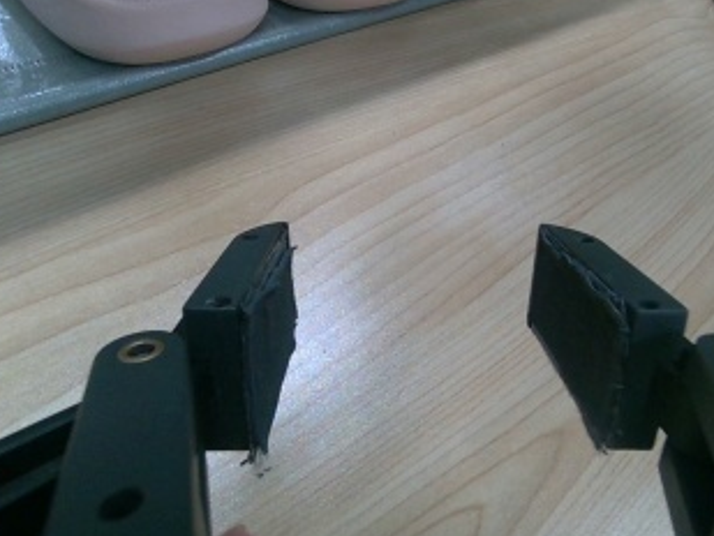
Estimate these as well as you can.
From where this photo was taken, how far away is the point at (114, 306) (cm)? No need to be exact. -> 16 cm
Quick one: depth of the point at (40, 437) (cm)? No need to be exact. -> 7 cm
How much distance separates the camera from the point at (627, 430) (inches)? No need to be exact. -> 3 in
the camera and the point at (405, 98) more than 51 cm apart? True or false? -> false
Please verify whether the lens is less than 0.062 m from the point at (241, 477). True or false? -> false
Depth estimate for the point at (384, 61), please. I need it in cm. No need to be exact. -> 25 cm
